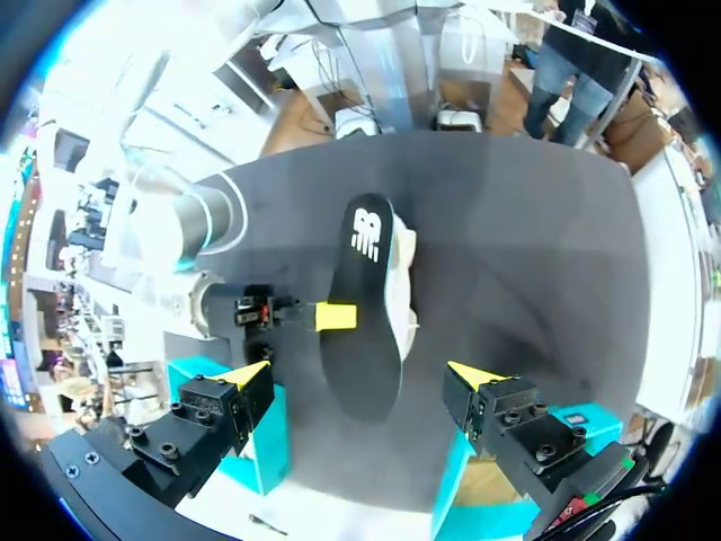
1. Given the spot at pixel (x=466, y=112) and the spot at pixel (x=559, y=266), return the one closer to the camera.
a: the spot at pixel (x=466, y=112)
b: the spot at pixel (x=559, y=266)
b
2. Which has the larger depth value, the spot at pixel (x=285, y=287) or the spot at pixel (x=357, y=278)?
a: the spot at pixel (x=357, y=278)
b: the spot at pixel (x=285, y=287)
b
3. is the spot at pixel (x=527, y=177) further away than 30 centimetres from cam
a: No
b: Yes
b
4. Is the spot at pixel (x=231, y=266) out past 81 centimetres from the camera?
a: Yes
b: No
b
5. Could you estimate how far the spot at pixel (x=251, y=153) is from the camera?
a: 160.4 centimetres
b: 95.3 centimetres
a
